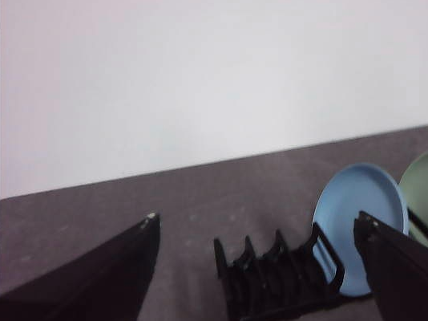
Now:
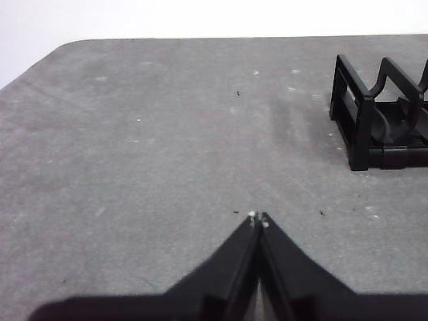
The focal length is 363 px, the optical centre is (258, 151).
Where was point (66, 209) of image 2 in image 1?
out of view
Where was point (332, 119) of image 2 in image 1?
[218, 278]
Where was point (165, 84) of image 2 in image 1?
hidden
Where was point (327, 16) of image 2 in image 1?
[216, 146]
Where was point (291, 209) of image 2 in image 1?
out of view
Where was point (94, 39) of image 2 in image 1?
[9, 197]
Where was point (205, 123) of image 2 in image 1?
hidden
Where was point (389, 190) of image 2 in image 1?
out of view
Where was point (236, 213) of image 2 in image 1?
out of view
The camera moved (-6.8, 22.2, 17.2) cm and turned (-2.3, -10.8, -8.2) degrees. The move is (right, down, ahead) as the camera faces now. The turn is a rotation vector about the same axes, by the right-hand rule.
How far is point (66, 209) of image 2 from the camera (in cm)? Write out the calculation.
Match in image 1: out of view, so can't triangulate
Estimated depth ~ 31.1 cm
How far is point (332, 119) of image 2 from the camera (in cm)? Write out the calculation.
Match in image 1: (218, 278)
Lens distortion: small
With the camera's turn undone = (218, 278) rotated by (2.3, 10.8, 8.2) degrees = (270, 259)
Shift in y = 259 - 119 = 140 px
Pixels from centre = 259 - 151 = 108 px
Depth = (focal length * move down - pixels from centre * move ahead) / shift = (363 * 22.2 - 108 * 17.2) / 140 = (8058.6 - 1857.6) / 140 = 6201 / 140 = 44.3 cm
